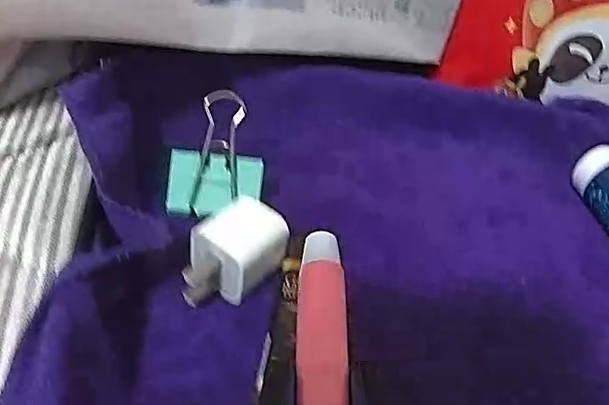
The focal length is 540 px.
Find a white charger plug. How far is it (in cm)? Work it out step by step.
Position in the image: (235, 259)
Endpoints: (201, 221), (259, 285)
Size in pixels = √((259 - 201)² + (285 - 221)²) = 86 px
Actual size ≈ 3.3 cm
Distance = focal length · actual size / size in pixels = 540 · 3.3 / 86 = 20.7 cm
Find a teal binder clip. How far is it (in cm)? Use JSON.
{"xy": [216, 179], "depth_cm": 23.3}
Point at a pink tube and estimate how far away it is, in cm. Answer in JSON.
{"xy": [320, 378], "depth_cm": 11.6}
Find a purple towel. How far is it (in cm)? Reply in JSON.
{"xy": [416, 193], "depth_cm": 27.9}
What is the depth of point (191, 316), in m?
0.202
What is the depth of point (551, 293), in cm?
25.1
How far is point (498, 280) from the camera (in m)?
0.250
